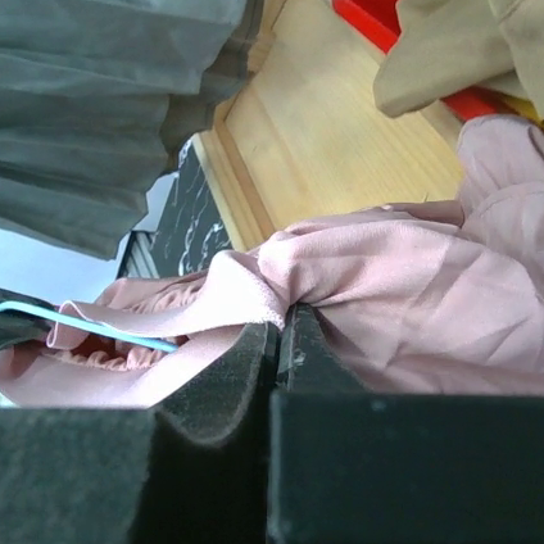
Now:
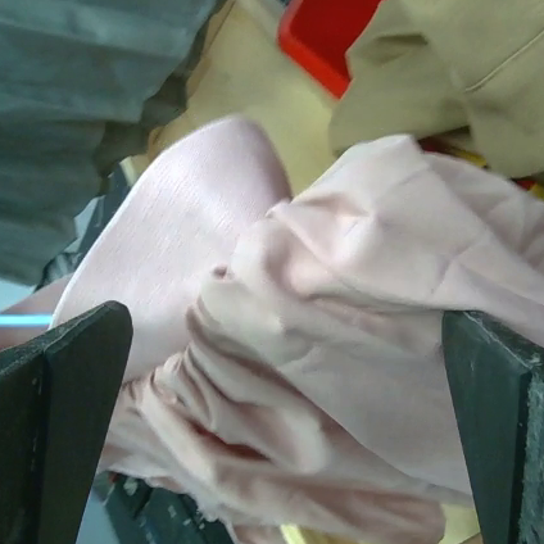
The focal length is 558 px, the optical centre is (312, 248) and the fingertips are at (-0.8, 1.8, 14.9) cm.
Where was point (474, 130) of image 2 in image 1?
[517, 66]
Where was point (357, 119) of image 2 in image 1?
[403, 72]
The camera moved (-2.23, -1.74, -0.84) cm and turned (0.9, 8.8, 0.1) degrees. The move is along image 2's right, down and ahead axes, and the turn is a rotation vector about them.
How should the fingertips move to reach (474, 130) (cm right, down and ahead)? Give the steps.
In image 1: (517, 66)
Lens distortion: small
Corrected for the turn = (517, 66) rotated by (-0.9, -8.8, -0.1) degrees = (423, 83)
Disparity in x = 423 - 474 = -51 px
Pixels from centre = 423 - 312 = 111 px
Depth = (focal length * move right - pixels from centre * move ahead) / disparity = (558 * (-2.23) - 111 * (-0.84)) / (-51) = (-1244.34 - (-93.24)) / (-51) = -1151.1 / (-51) = 22.6 cm
Right of the camera = (x - centre x) * depth / focal length = (474 - 312) * 22.6 / 558 = 6.6 cm
Down from the camera = (y - centre y) * depth / focal length = (130 - 248) * 22.6 / 558 = -4.8 cm
Offset = (right, down, depth) - fingertips = (6.6, -4.8, 22.6) - (-0.8, 1.8, 14.9) = (7.4, -6.6, 7.7) cm
If I closed now, would that point be between the fingertips? no
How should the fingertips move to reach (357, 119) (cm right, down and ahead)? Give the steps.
In image 1: (403, 72)
Lens distortion: small
Corrected for the turn = (403, 72) rotated by (-0.9, -8.8, -0.1) degrees = (316, 84)
Disparity in x = 316 - 357 = -41 px
Pixels from centre = 316 - 312 = 4 px
Depth = (focal length * move right - pixels from centre * move ahead) / disparity = (558 * (-2.23) - 4 * (-0.84)) / (-41) = (-1244.34 - (-3.36)) / (-41) = -1240.98 / (-41) = 30.3 cm
Right of the camera = (x - centre x) * depth / focal length = (357 - 312) * 30.3 / 558 = 2.4 cm
Down from the camera = (y - centre y) * depth / focal length = (119 - 248) * 30.3 / 558 = -7.0 cm
Offset = (right, down, depth) - fingertips = (2.4, -7.0, 30.3) - (-0.8, 1.8, 14.9) = (3.2, -8.8, 15.4) cm
If I closed now, would that point be between the fingertips? no
